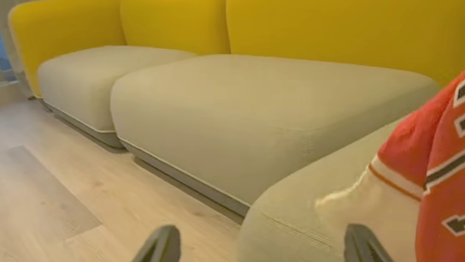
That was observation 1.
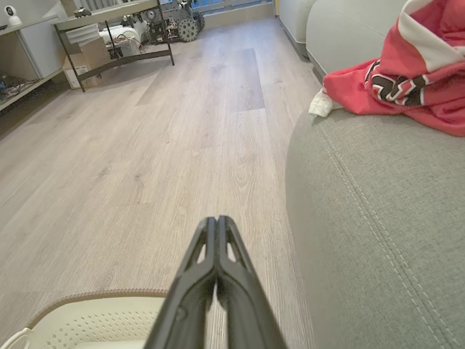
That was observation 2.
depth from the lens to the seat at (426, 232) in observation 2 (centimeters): 25
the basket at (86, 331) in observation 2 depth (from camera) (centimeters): 49
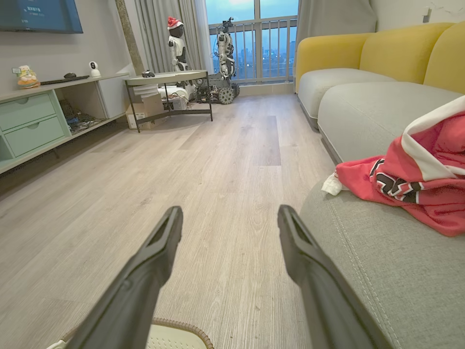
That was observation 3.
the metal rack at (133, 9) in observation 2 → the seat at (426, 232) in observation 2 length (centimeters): 228
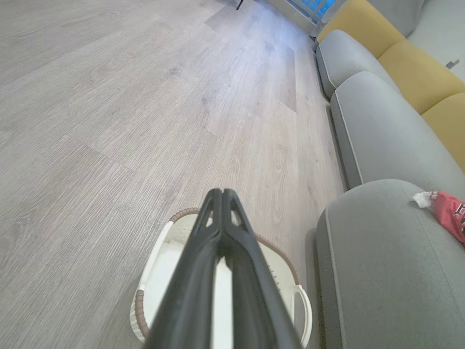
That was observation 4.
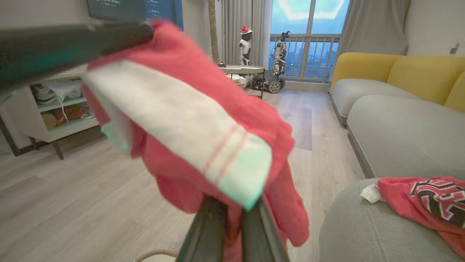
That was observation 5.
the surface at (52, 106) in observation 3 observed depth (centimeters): 155
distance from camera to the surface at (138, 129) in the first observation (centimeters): 156
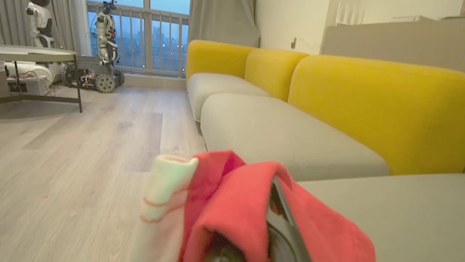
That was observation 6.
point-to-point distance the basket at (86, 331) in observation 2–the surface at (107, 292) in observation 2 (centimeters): 9
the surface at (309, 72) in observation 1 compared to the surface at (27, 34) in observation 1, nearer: surface at (309, 72) in observation 1
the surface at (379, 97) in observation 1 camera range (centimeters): 97
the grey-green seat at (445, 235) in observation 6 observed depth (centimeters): 44
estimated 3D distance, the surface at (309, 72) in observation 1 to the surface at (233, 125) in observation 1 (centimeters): 32
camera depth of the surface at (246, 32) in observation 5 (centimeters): 310
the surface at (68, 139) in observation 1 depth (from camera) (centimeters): 224
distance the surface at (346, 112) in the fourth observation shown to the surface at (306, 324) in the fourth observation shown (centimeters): 130
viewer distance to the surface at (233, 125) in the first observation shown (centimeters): 105
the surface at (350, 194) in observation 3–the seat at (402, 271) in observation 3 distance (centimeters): 17
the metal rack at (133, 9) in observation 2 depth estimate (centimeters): 200
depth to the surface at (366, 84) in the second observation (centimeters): 38
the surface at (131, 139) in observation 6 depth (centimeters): 179
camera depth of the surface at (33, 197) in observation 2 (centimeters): 106
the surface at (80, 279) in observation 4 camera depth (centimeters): 41
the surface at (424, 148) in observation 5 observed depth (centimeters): 62
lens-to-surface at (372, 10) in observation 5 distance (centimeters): 266
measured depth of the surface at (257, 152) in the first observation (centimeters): 96
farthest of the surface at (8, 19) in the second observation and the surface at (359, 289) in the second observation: surface at (8, 19) in the second observation
